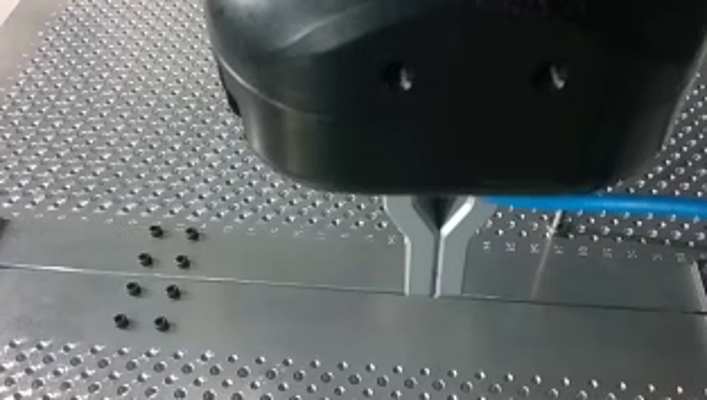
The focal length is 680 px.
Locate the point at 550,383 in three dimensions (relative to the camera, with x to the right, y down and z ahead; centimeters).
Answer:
(14.0, 13.1, 47.9)

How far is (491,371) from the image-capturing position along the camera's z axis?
48.6cm

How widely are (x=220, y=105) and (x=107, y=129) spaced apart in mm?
109

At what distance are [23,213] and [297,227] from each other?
0.232m

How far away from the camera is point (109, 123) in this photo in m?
0.680

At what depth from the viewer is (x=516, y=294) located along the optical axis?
533 millimetres

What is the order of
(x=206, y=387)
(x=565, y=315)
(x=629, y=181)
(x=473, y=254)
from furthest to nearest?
(x=629, y=181) > (x=473, y=254) > (x=565, y=315) > (x=206, y=387)

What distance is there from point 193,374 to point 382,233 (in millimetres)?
192

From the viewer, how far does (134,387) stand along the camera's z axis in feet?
1.581

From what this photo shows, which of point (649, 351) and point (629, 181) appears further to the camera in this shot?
point (629, 181)

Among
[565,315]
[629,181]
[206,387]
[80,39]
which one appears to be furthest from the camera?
[80,39]

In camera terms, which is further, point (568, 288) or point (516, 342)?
point (568, 288)

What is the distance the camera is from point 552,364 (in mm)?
489

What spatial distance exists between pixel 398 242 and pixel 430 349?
106mm

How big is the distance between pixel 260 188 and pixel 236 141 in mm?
69

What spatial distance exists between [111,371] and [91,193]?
0.614ft

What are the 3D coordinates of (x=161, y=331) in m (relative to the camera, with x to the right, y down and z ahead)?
(-0.143, 0.098, 0.514)

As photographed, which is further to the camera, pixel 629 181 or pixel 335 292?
pixel 629 181

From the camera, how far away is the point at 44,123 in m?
0.681

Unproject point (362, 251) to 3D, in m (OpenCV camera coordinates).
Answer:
(0.007, 0.043, 0.566)

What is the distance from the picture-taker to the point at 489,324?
1.689 ft

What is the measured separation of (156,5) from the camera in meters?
0.827

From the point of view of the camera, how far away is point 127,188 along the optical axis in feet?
2.032
